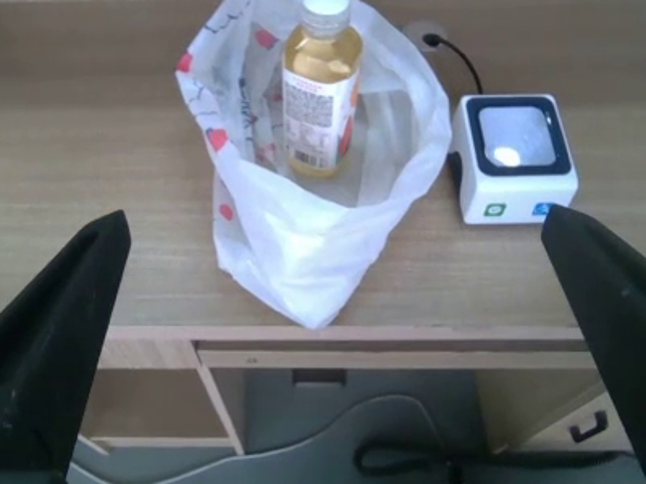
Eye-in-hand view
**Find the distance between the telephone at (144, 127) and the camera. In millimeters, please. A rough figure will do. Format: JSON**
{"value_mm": null}

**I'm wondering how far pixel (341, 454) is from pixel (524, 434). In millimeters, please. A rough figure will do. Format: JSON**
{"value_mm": 350}

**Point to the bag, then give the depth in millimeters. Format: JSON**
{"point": [307, 241], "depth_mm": 380}

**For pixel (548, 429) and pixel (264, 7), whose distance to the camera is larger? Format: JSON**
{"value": "pixel (548, 429)"}

